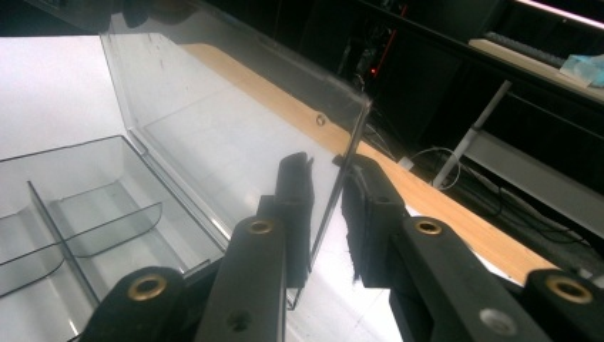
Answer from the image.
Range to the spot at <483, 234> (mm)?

~355mm

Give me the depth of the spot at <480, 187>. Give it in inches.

~69.2in

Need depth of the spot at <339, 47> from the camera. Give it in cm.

~153.2cm

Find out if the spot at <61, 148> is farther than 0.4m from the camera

no

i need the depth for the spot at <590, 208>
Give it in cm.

~126.1cm

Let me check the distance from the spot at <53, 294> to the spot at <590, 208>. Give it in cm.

~172.0cm

